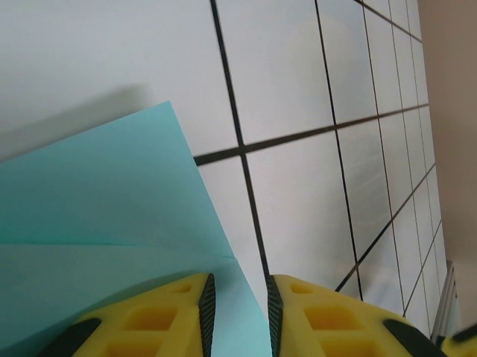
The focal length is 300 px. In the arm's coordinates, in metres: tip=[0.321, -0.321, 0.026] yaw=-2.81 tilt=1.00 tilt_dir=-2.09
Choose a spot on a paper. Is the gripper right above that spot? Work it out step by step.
Paper: at (108, 217)
Going straight down, the gripper lands at: (217, 282)
Error right in the image ≈ -0.038 m
Error up in the image ≈ 0.022 m
Image right, in the arm's axes = (cos(yaw), sin(yaw)) = (cos(-2.81), sin(-2.81)) = (-0.946, -0.326)
Image up, in the arm's axes = (-sin(yaw), cos(yaw)) = (0.326, -0.946)
Move = error right × image right + error up × image up = -0.038 × (-0.946, -0.326) + 0.022 × (0.326, -0.946) = (0.043, -0.008) m
New position = tip + move = (0.321, -0.321) + (0.043, -0.008) = (0.364, -0.329) m
Distance to move = √(0.043² + (-0.008)²) = 0.044 m
Lined up (within 0.02 m)? 0.044 ≥ 0.02, so no
